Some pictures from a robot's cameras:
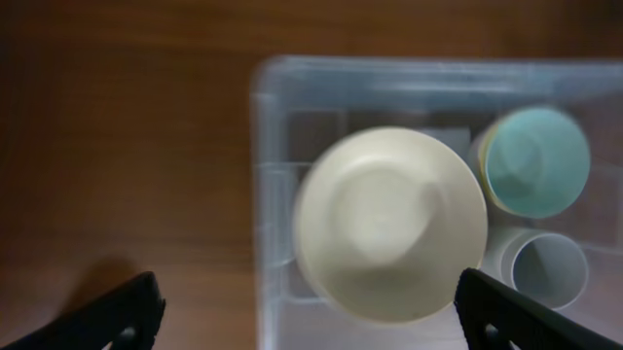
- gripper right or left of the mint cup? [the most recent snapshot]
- Left.
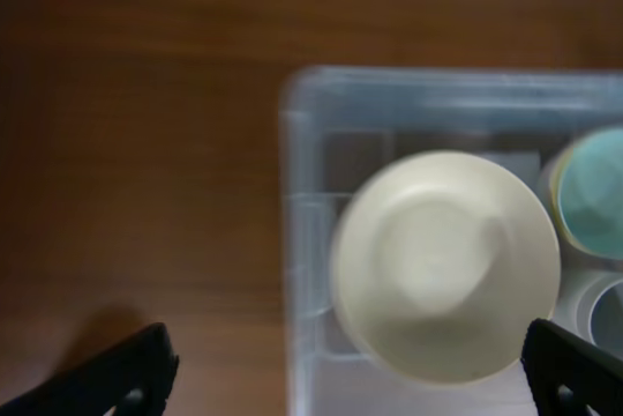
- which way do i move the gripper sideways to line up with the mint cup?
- Right.
